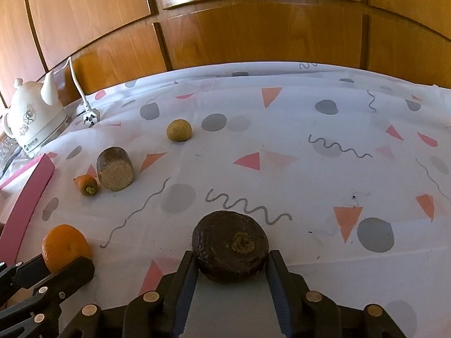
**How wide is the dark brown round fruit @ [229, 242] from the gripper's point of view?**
4.1 cm.

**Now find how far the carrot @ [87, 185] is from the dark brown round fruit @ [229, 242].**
15.3 cm.

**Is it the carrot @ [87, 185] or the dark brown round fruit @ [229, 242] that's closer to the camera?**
The dark brown round fruit.

